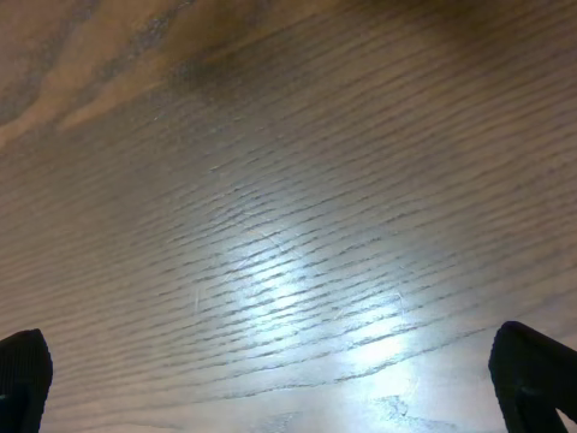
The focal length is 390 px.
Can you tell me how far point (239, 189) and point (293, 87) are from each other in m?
0.05

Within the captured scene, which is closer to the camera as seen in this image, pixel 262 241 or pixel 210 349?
pixel 262 241

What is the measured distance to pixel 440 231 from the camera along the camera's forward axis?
16.7cm

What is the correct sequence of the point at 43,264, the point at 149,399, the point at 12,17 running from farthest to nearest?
the point at 149,399, the point at 43,264, the point at 12,17

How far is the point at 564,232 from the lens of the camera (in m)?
0.16

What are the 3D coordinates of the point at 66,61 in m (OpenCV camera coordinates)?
(-0.095, -0.066, 0.164)

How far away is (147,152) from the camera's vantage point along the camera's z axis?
0.17m

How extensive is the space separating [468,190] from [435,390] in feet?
0.34

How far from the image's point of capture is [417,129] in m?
0.15

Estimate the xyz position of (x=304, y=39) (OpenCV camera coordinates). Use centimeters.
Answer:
(0.6, -6.7, 14.8)

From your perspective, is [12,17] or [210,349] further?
[210,349]

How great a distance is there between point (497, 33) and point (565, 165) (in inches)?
2.24

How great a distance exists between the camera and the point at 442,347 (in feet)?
0.61

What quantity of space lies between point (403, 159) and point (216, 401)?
16.7 cm

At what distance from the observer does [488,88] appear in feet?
0.47

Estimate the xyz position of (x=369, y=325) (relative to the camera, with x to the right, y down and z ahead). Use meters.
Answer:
(0.039, 0.052, 0.188)

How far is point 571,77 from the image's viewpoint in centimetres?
13.9

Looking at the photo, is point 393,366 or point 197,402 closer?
point 393,366

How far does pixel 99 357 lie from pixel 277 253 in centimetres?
13.0

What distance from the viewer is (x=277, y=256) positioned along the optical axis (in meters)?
0.18

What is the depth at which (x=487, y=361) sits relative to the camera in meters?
0.18

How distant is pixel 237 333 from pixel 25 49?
0.535ft

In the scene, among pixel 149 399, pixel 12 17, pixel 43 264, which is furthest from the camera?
pixel 149 399
